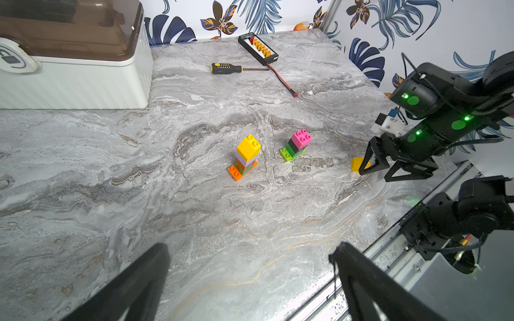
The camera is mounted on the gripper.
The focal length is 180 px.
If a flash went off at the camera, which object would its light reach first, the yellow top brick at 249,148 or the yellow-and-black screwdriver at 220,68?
the yellow top brick
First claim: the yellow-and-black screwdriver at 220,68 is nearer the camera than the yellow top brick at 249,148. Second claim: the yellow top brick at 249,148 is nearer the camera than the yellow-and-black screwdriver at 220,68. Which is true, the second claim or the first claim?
the second claim
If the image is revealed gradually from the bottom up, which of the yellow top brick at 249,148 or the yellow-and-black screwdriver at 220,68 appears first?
the yellow top brick
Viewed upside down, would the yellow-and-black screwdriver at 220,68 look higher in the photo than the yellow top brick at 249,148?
no
